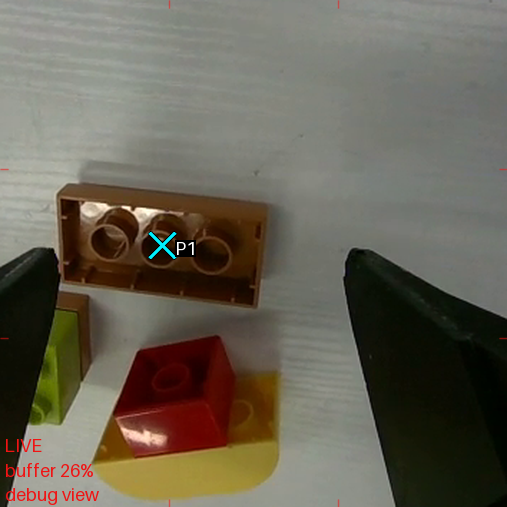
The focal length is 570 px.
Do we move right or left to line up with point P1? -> left
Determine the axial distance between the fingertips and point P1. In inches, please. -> 0.8 inches
